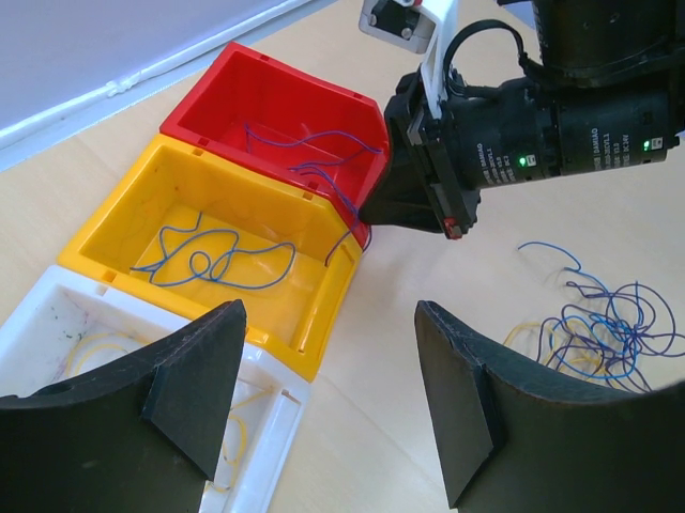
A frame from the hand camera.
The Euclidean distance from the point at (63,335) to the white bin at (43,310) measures 2.9 cm.
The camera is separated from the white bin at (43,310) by 26.5 cm.
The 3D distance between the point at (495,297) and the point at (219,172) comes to 27.5 cm.
